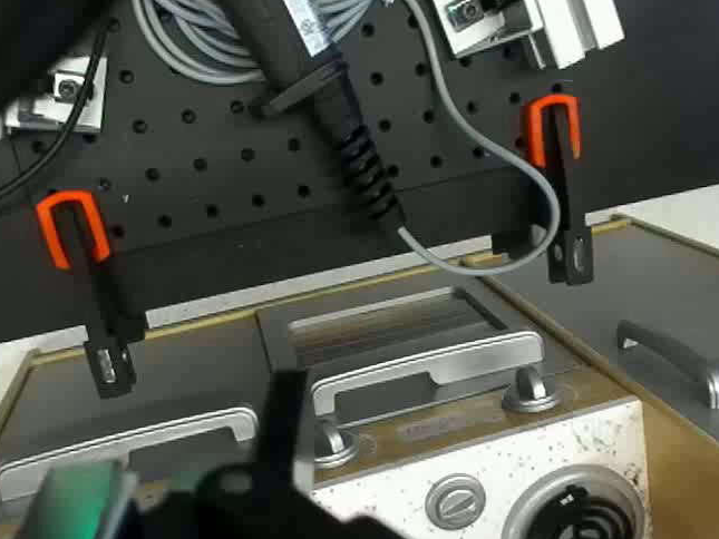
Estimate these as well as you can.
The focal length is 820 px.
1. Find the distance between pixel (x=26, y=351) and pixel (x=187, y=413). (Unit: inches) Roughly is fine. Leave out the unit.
17
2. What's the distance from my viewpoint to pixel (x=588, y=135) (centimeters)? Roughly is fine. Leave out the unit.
48
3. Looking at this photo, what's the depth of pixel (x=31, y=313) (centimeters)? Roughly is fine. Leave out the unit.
45
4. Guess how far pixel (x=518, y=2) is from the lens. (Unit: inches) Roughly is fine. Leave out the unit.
16
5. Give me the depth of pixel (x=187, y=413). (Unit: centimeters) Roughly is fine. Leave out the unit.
85
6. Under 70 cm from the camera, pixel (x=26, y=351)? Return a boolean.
false
